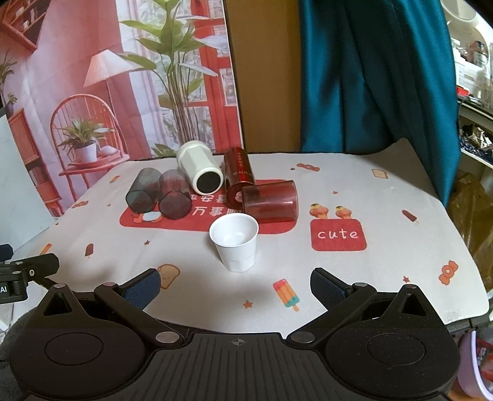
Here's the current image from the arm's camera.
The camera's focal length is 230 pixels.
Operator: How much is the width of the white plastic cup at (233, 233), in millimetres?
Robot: About 58 mm, judging by the image.
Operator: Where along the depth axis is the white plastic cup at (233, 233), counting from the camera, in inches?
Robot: It's about 12.9 in away.
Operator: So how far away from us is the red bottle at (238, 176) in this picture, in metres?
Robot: Approximately 0.425 m.
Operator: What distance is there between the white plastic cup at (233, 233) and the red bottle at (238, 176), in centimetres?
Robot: I'd say 13.8 cm.
